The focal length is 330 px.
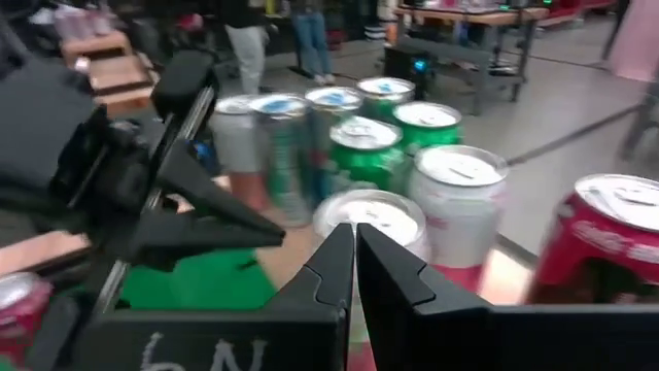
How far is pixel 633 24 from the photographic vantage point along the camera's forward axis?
3327 millimetres

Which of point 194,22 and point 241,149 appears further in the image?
point 194,22

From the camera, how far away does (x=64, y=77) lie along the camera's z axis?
0.467 feet

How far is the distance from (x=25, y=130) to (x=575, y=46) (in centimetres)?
578.6

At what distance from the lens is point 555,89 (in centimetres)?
341.9

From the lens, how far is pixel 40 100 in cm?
13.7

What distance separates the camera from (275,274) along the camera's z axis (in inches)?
12.36

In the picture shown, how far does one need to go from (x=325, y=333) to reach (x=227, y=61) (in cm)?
459.1

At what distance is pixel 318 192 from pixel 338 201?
0.159 m

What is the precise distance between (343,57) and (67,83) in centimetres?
479.1

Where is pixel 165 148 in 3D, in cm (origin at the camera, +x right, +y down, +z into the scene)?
(-9.5, -2.0, 19.6)

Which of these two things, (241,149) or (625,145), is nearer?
(241,149)

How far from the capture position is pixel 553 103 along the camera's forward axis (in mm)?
3120

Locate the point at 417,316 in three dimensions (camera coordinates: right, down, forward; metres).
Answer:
(0.015, 0.022, 0.055)

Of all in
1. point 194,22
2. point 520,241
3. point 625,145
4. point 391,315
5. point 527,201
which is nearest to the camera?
point 391,315

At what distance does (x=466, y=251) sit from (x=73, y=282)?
562 millimetres

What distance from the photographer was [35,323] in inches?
13.64

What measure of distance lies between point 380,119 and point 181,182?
21.3 centimetres

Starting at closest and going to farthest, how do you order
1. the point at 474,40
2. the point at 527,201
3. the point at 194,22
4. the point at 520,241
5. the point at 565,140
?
the point at 520,241 → the point at 527,201 → the point at 565,140 → the point at 474,40 → the point at 194,22

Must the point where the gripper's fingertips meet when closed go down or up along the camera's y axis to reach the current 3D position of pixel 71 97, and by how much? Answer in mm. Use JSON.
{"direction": "up", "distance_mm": 55}

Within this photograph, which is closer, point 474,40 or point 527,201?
point 527,201

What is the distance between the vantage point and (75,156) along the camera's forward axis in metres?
0.150

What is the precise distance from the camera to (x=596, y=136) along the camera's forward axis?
2522mm

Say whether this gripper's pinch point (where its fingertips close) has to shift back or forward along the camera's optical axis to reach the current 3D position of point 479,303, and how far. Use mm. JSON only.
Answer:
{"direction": "back", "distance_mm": 50}

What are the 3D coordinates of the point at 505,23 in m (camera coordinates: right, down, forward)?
(1.432, -1.283, 2.682)

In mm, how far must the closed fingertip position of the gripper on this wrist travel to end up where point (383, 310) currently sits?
37

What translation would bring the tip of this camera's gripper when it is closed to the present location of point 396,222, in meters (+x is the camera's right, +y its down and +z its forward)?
(0.027, 0.003, 0.072)
